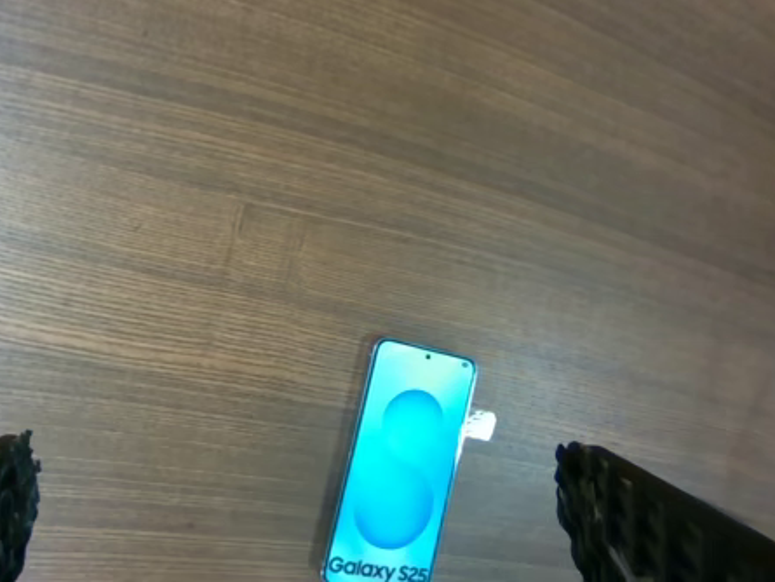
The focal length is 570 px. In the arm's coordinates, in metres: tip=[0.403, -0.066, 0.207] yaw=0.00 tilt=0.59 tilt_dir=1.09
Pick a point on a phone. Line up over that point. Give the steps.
Phone: pixel (406, 448)
Spot straight below the gripper: (186, 352)
Gap right in the image ~ 0.129 m
Gap up in the image ~ -0.058 m
Image right, in the arm's axes = (cos(yaw), sin(yaw)) = (cos(0.00), sin(0.00)) = (1.000, 0.000)
Image up, in the arm's axes = (-sin(yaw), cos(yaw)) = (0.000, 1.000)
Move = gap right * image right + gap up * image up = 0.129 * (1.000, 0.000) + (-0.058) * (0.000, 1.000) = (0.129, -0.058) m
Goal = tip + move = (0.403, -0.066) + (0.129, -0.058) = (0.532, -0.124) m
Distance to move = sqrt(0.129**2 + (-0.058)**2) = 0.141 m
Lined up already (within 0.02 m)? 0.141 >= 0.02, so no
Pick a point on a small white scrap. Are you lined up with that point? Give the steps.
Small white scrap: pixel (479, 424)
Spot straight below the gripper: (186, 352)
Gap right in the image ~ 0.186 m
Gap up in the image ~ -0.049 m
Image right, in the arm's axes = (cos(yaw), sin(yaw)) = (cos(0.00), sin(0.00)) = (1.000, 0.000)
Image up, in the arm's axes = (-sin(yaw), cos(yaw)) = (0.000, 1.000)
Move = gap right * image right + gap up * image up = 0.186 * (1.000, 0.000) + (-0.049) * (0.000, 1.000) = (0.186, -0.049) m
Goal = tip + move = (0.403, -0.066) + (0.186, -0.049) = (0.589, -0.115) m
Distance to move = sqrt(0.186**2 + (-0.049)**2) = 0.192 m
Lined up (within 0.02 m)? 0.192 >= 0.02, so no
